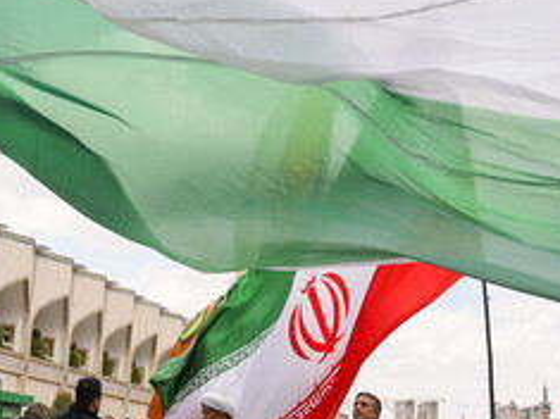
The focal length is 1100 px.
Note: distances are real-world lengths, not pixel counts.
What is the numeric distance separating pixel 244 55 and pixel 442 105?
0.59 metres

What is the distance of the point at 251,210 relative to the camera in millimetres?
3623

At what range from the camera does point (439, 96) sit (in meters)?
3.18

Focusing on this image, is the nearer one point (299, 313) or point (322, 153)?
point (322, 153)

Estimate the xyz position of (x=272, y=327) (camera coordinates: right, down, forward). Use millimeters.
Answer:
(-90, 1341, 12564)

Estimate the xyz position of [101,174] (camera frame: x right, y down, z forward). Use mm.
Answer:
(-610, -118, 3710)

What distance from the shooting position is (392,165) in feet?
11.0

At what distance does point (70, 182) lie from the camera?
3.78 m

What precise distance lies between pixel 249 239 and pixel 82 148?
64 cm

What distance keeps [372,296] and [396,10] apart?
8.86m

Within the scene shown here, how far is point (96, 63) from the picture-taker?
362 centimetres

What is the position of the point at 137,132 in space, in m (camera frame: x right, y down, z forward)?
(-0.47, -0.25, 3.58)

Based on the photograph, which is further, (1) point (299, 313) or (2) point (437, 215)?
(1) point (299, 313)

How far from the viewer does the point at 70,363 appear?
2103 inches

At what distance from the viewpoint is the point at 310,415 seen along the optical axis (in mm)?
12502

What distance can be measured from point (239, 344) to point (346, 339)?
1.57m

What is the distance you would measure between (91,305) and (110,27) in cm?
5318

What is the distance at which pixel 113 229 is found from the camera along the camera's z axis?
3.83m

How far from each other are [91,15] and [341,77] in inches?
38.9

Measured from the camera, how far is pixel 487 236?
3238 mm

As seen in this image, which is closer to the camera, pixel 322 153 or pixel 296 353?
pixel 322 153
